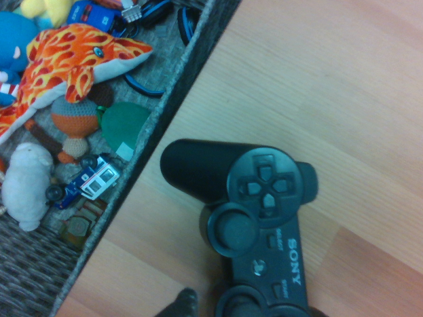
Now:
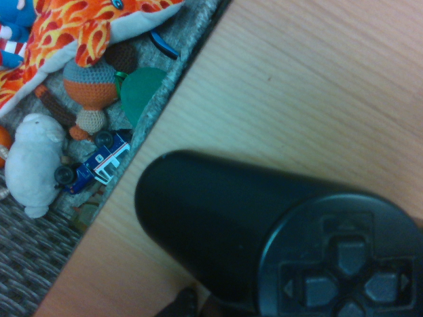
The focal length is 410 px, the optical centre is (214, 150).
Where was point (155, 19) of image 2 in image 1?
[130, 64]
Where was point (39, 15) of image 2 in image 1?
[31, 62]
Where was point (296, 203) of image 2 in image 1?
[243, 151]
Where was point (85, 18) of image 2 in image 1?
[72, 65]
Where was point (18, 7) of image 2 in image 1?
[14, 56]
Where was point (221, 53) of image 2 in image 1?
[202, 88]
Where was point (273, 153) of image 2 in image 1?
[232, 139]
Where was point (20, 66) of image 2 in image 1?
[13, 104]
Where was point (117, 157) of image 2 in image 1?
[100, 176]
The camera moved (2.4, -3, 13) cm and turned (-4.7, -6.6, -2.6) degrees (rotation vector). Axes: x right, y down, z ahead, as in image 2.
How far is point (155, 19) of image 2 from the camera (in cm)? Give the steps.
Same point in image 1: (130, 64)
Lens distortion: small
Corrected for the turn = (130, 64) rotated by (4.7, 6.6, 2.6) degrees = (182, 27)
Shift in x = 182 − 155 = 27 px
Pixels from centre = 182 − 214 = -32 px
Depth = (focal length × move right − pixels from centre × move ahead) ÷ shift = (410 × 2.4 − (-32) × 13) ÷ 27 = (984 − (-416)) ÷ 27 = 1400 ÷ 27 = 51.9 cm
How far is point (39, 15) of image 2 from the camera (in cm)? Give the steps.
Same point in image 1: (31, 62)
Lens distortion: small
Corrected for the turn = (31, 62) rotated by (4.7, 6.6, 2.6) degrees = (87, 24)
Shift in x = 87 − 39 = 48 px
Pixels from centre = 87 − 214 = -127 px
Depth = (focal length × move right − pixels from centre × move ahead) ÷ shift = (410 × 2.4 − (-127) × 13) ÷ 48 = (984 − (-1651)) ÷ 48 = 2635 ÷ 48 = 54.9 cm
